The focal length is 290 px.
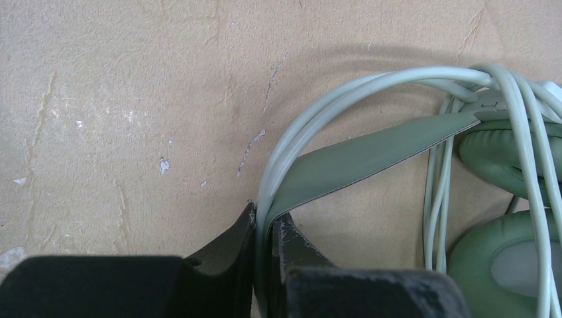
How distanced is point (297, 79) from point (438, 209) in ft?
0.434

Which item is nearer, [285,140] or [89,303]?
[89,303]

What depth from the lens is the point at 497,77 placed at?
0.135 metres

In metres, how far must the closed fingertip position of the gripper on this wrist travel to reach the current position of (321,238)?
0.052

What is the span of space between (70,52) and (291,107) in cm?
11.2

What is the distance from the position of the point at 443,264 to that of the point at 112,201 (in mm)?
214

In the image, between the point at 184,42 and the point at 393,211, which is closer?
the point at 184,42

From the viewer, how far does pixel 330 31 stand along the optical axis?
0.167 meters

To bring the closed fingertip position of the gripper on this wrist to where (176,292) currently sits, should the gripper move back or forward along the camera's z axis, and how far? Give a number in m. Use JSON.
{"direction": "back", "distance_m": 0.107}

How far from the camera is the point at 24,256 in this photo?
0.138 metres

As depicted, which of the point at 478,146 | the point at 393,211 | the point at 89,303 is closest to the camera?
the point at 89,303

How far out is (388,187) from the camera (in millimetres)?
192

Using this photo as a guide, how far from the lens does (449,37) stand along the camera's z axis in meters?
0.191

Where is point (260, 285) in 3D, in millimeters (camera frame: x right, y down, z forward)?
(-10, 50, 115)

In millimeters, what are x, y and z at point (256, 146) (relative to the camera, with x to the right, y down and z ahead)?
(-16, -9, 164)

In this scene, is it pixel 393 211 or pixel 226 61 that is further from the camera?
pixel 393 211

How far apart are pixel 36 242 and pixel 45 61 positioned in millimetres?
87

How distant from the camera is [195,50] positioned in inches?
5.84

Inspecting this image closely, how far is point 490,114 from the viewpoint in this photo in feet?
0.512

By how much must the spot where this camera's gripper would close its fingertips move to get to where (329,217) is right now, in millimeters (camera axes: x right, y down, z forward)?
(36, 11, 34)

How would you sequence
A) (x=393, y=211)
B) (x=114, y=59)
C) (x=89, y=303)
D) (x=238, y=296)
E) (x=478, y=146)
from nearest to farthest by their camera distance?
1. (x=89, y=303)
2. (x=238, y=296)
3. (x=114, y=59)
4. (x=478, y=146)
5. (x=393, y=211)

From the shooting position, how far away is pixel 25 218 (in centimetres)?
13.7

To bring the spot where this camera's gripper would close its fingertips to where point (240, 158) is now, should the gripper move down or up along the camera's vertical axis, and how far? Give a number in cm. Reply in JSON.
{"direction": "up", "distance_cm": 2.7}

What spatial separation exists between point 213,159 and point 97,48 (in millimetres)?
77

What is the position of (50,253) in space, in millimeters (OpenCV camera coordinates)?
(-118, 46, 141)

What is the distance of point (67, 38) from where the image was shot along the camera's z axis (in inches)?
5.20

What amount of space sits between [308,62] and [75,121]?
0.125 metres
